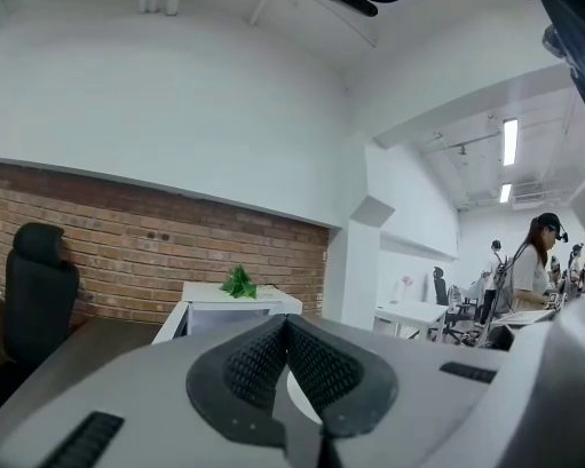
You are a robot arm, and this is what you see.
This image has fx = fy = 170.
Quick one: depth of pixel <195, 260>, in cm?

approx. 79.3 cm

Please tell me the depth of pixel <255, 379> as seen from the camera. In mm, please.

approx. 71 mm

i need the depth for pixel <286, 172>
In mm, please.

approx. 975 mm

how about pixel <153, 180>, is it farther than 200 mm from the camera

yes

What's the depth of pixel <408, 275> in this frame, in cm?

approx. 211.3 cm

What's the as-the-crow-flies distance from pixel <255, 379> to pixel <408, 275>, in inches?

approx. 104.3 in

